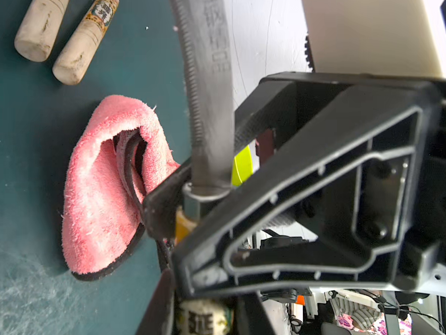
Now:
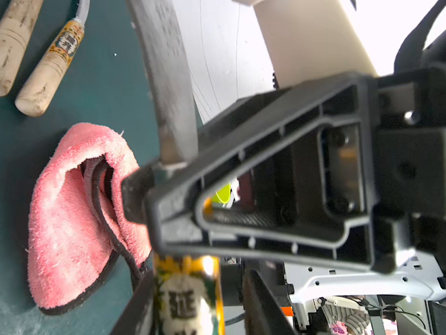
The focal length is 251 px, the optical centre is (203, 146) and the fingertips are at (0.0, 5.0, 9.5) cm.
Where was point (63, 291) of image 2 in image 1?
[95, 259]
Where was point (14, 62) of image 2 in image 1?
[53, 27]
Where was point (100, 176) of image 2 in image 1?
[133, 149]
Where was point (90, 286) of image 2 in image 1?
[119, 256]
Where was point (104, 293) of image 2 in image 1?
[130, 265]
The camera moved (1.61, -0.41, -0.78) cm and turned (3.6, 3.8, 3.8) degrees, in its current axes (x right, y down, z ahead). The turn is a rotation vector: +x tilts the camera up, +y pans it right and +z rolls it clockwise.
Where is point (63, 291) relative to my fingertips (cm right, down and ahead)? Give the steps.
Match in image 1: (95, 259)
Lens distortion: small
Without the rotation = (95, 259) rotated by (-3.6, -3.8, -3.8) degrees = (80, 291)
Parallax in x = 80 − 63 = 17 px
Pixels from centre = 80 − 203 = -123 px
Depth = (focal length × move right − pixels from centre × move ahead) ÷ parallax = (251 × 1.61 − (-123) × (-0.78)) ÷ 17 = (404.11 − 95.94) ÷ 17 = 308.17 ÷ 17 = 18.1 cm
Right of the camera ≈ -10.1 cm
Down from the camera ≈ 9.8 cm
Offset = (right, down, depth) − fingertips = (-10.1, 9.8, 18.1) − (0.0, 5.0, 9.5) = (-10.1, 4.8, 8.6) cm
Between the fingers? no
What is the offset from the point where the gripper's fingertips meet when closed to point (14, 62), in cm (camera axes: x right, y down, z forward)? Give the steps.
Match in image 1: (53, 27)
Lens distortion: small
Without the rotation = (53, 27) rotated by (-3.6, -3.8, -3.8) degrees = (27, 52)
Parallax in x = 27 − 14 = 13 px
Pixels from centre = 27 − 203 = -176 px
Depth = (focal length × move right − pixels from centre × move ahead) ÷ parallax = (251 × 1.61 − (-176) × (-0.78)) ÷ 13 = (404.11 − 137.28) ÷ 13 = 266.83 ÷ 13 = 20.5 cm
Right of the camera ≈ -15.5 cm
Down from the camera ≈ -6.5 cm
Offset = (right, down, depth) − fingertips = (-15.5, -6.5, 20.5) − (0.0, 5.0, 9.5) = (-15.5, -11.5, 11.0) cm
Between the fingers? no
